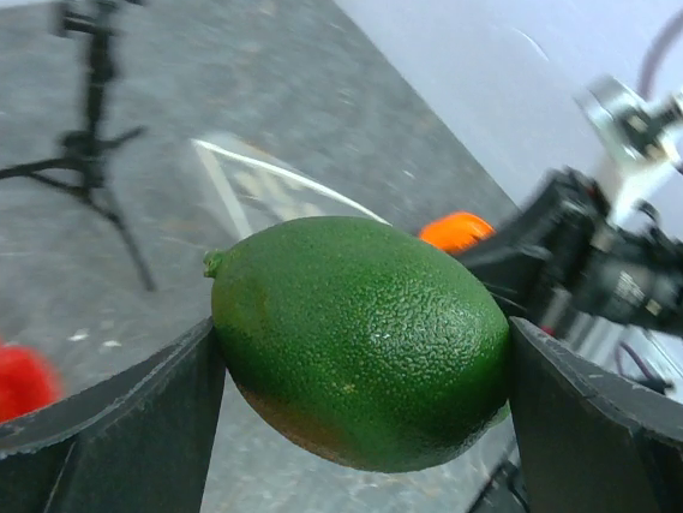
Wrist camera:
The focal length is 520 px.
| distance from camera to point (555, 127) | 74.0 centimeters |
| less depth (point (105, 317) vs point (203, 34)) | point (105, 317) |
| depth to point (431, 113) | 81.0 centimeters |
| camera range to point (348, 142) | 69.2 centimeters |
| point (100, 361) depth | 43.2 centimeters |
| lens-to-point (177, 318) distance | 47.6 centimeters |
